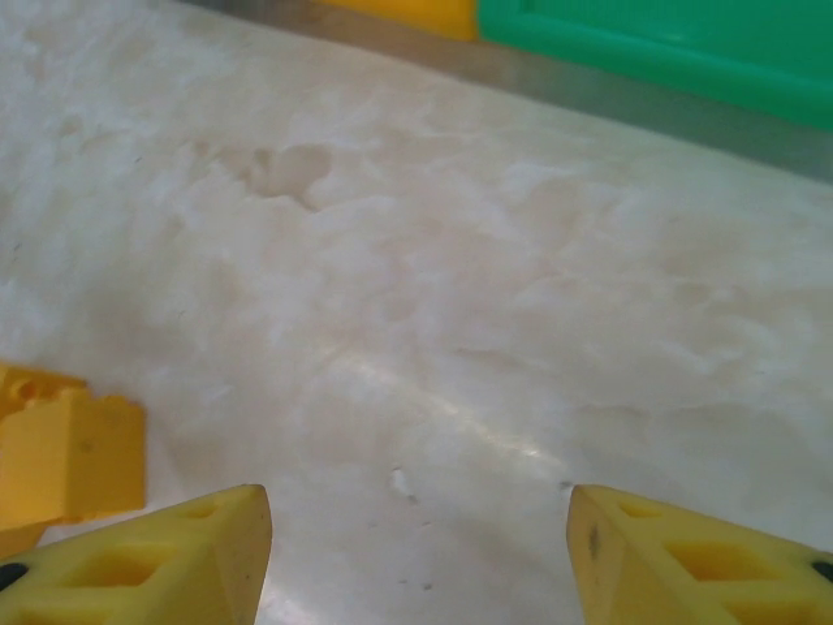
if the hand moves 1 in straight ahead, does it still fall short of the orange lego @ (65,456)
A: Yes
B: No
A

Is the orange lego @ (65,456) to the gripper's left or to its right?
A: left
B: right
A

